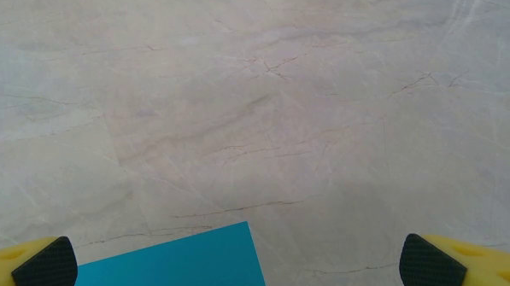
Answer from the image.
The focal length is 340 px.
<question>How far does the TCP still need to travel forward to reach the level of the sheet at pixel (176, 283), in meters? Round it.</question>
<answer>approx. 0.03 meters</answer>
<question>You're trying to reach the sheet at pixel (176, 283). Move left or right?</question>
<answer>left</answer>
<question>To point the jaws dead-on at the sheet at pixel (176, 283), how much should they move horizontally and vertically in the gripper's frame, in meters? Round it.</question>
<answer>left 0.03 meters, then down 0.05 meters</answer>
